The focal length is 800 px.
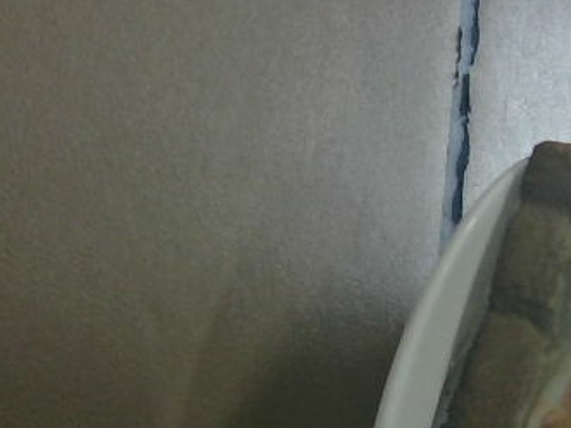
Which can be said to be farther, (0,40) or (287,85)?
(287,85)

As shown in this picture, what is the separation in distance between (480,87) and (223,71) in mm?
94

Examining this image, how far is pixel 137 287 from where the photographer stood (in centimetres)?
14.7

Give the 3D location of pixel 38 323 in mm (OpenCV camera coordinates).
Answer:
(-40, 18, 135)

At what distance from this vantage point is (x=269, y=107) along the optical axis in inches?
6.77

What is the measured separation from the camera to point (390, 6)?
202 millimetres

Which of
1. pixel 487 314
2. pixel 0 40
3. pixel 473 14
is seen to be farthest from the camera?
pixel 473 14

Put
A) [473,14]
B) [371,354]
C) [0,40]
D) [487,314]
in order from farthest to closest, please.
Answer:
1. [473,14]
2. [371,354]
3. [487,314]
4. [0,40]

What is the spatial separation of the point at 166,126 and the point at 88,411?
2.08 inches

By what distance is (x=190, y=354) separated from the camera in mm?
154

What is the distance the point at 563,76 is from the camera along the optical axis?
263mm

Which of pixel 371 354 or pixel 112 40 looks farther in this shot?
pixel 371 354

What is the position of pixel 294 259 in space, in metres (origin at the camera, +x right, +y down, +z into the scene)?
(0.002, 0.010, 0.174)

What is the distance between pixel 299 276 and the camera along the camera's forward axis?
174mm

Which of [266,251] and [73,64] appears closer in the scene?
[73,64]

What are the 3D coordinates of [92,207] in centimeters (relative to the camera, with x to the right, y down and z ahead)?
(-3.3, -0.1, 14.3)

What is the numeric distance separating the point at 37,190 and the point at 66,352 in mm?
27

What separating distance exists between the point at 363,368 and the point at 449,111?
76 millimetres

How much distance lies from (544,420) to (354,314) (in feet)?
0.167

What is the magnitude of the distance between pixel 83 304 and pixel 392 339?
82 millimetres

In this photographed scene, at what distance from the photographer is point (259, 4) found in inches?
6.77

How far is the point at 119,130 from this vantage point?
0.483ft

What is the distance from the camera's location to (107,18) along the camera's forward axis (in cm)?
14.7
